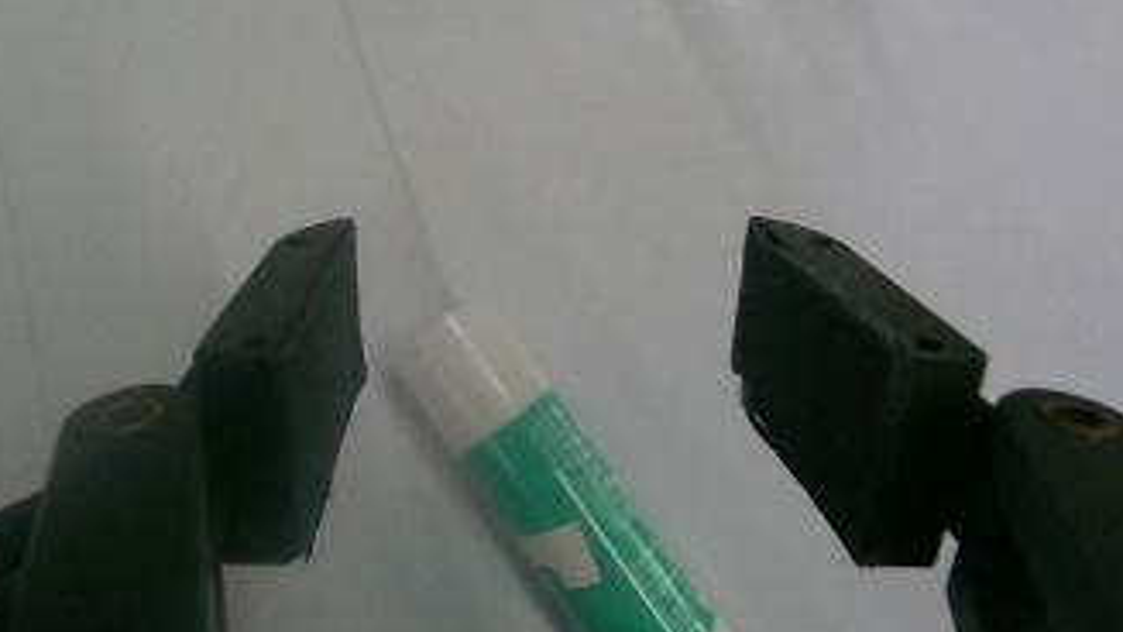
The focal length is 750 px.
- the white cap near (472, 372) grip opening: 2.5 cm.
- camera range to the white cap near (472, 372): 16.0 cm.
